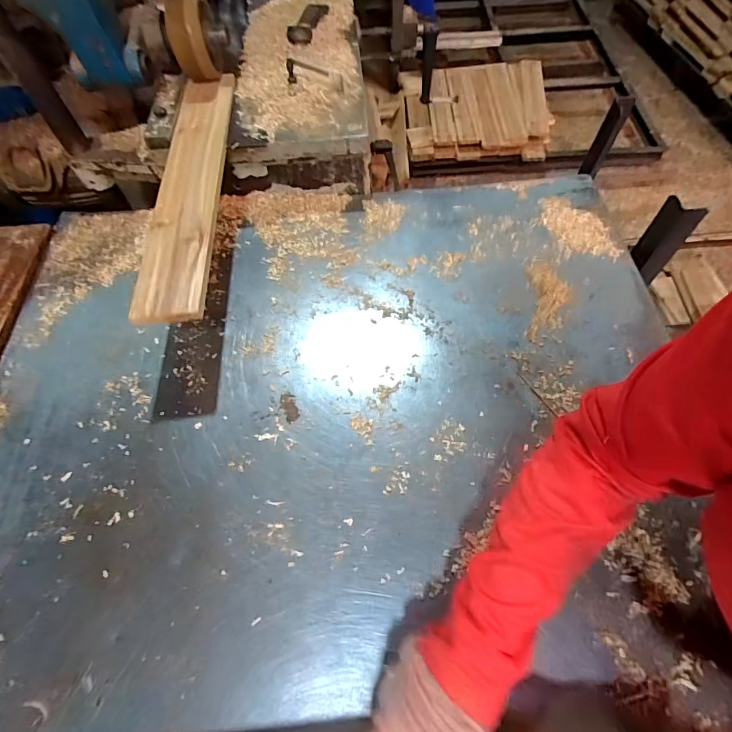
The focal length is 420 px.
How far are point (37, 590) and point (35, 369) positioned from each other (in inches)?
11.34

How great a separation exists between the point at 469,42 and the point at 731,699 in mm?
2525

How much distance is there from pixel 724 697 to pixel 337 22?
1131mm

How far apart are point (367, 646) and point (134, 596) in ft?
0.81

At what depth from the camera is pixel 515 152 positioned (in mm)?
1579

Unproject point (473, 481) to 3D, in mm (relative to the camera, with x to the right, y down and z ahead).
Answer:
(124, 133, 482)

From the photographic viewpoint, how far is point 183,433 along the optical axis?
52.2cm

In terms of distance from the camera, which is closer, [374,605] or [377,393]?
[374,605]

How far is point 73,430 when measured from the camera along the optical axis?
1.729ft

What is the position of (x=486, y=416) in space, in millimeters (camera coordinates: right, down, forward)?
(149, 62, 518)

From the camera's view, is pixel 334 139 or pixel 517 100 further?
pixel 517 100

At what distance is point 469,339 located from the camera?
569mm

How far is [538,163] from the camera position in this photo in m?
1.64

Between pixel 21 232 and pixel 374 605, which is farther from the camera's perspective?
pixel 21 232

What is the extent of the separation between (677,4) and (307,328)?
2.50 m

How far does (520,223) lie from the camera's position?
26.57 inches

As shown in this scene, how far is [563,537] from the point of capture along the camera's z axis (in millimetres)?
321

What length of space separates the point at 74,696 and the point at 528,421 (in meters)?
0.55

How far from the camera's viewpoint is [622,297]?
0.59m

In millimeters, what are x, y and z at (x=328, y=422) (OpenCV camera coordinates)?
(-47, 71, 521)

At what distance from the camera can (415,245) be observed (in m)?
0.67

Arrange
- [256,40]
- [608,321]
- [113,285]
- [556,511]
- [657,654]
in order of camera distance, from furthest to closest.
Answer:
[256,40] → [113,285] → [608,321] → [657,654] → [556,511]

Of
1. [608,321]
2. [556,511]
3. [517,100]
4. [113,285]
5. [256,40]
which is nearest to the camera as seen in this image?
[556,511]
